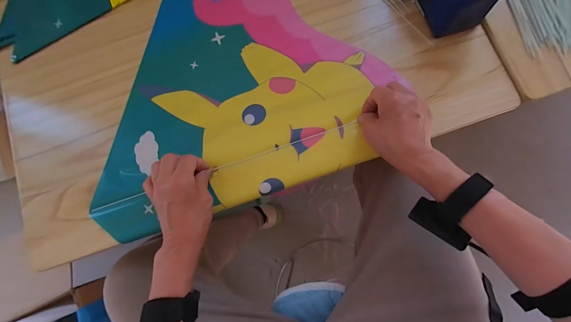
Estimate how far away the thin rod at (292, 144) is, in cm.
41.7
